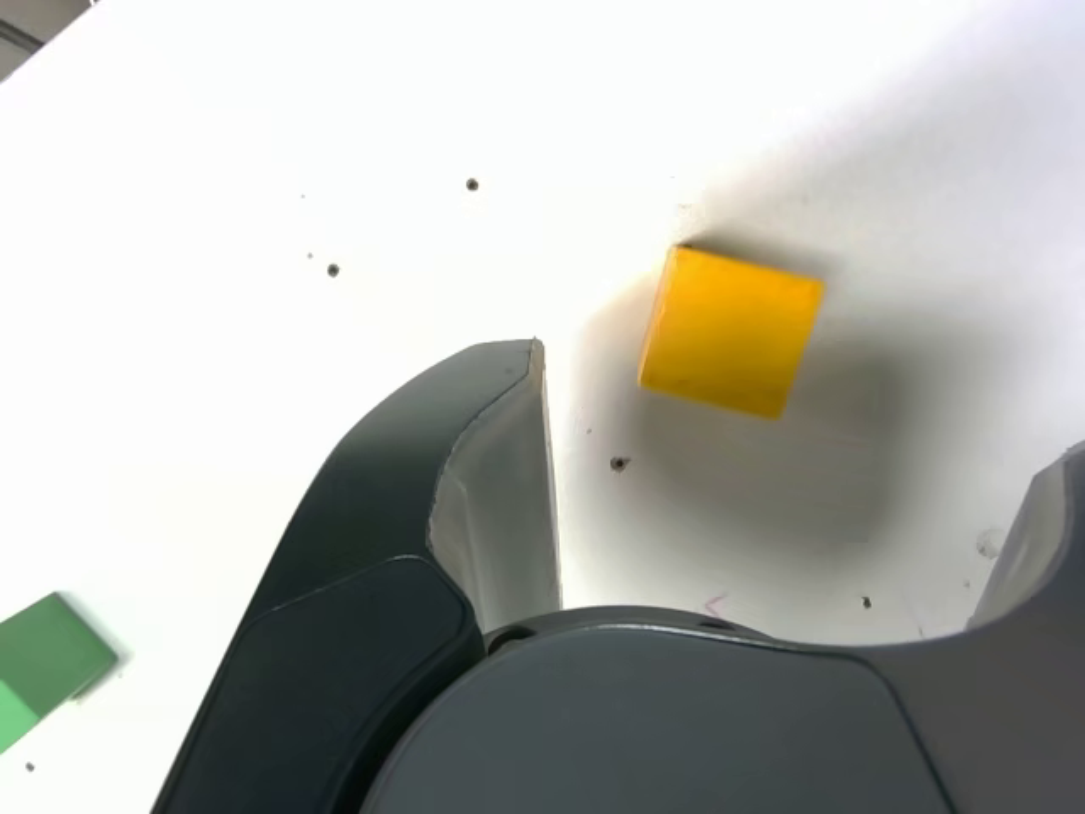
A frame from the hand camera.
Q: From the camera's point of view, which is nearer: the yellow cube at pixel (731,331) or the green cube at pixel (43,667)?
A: The yellow cube.
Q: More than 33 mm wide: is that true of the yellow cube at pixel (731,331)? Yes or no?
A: Yes.
